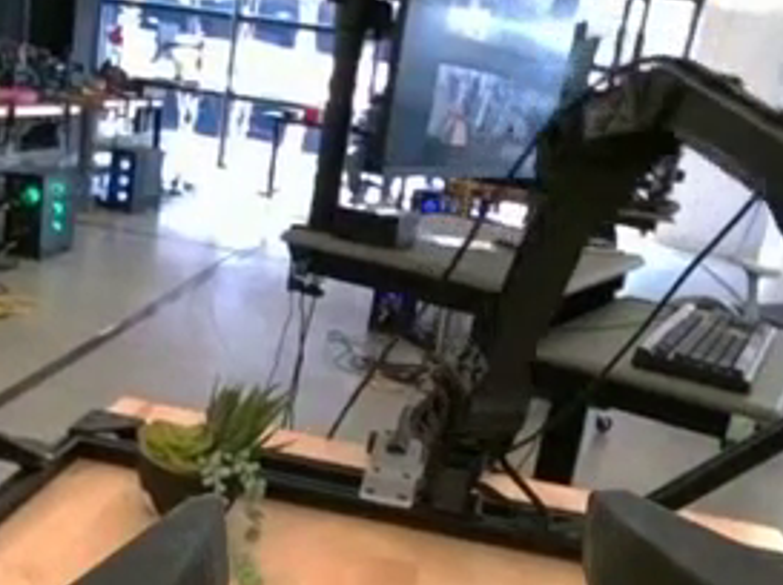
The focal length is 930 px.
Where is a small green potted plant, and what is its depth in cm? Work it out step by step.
Pixel: (202, 460)
Edge pixels: (139, 474), (261, 490)
Span in pixels = √((261 - 139)² + (490 - 474)²) = 123 px
Actual span ≈ 10.6 cm
Distance from the camera = focal length · actual span / span in pixels = 930 · 10.6 / 123 = 80.1 cm
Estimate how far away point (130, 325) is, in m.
4.165
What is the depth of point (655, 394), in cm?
123.6
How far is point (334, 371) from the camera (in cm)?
376.5
